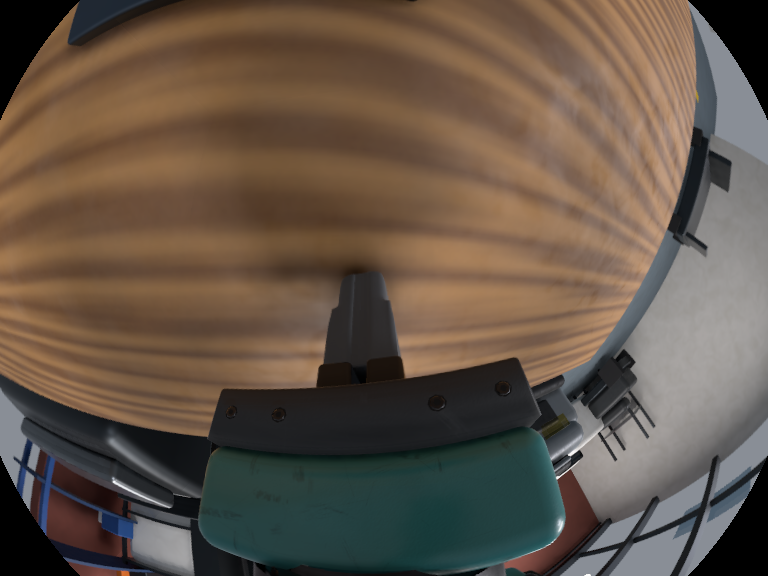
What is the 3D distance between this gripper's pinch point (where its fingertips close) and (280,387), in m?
0.098

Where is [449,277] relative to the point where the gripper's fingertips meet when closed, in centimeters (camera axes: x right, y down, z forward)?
(4.5, -1.3, 1.1)

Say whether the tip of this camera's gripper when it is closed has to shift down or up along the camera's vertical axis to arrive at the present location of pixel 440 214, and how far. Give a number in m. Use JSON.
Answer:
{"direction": "up", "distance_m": 0.043}

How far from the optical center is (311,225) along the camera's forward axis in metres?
0.104

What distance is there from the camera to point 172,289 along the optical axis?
99 millimetres

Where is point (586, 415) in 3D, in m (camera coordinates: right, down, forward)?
(4.261, 2.683, 3.620)

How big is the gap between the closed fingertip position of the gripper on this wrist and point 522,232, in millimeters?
102

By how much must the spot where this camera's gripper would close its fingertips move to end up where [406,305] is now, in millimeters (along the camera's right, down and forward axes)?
(21, 3, 14)

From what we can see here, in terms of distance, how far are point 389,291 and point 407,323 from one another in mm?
30

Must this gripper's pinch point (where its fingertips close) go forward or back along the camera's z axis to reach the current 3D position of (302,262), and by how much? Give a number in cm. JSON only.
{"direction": "back", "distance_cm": 1.8}

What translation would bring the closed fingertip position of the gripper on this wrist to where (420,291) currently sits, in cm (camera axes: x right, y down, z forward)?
(2.8, -0.5, 1.1)

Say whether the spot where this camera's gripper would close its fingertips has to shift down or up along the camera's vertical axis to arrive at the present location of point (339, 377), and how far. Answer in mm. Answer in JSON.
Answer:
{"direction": "down", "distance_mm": 21}

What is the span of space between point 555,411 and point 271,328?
214.8 cm

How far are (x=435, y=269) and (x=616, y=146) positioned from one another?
0.181 metres

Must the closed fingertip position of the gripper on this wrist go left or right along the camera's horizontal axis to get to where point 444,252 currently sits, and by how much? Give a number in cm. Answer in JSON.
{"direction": "right", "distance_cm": 4.0}

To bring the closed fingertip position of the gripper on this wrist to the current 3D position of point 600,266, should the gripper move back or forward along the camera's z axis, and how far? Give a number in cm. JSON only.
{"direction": "forward", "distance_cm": 5.8}

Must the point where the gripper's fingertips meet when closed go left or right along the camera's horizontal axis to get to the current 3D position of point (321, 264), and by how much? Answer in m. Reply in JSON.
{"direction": "left", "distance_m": 0.022}

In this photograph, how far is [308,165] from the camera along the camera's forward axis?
0.089m

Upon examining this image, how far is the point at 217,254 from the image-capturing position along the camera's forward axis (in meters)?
0.098

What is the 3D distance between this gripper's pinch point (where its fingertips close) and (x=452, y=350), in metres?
0.092
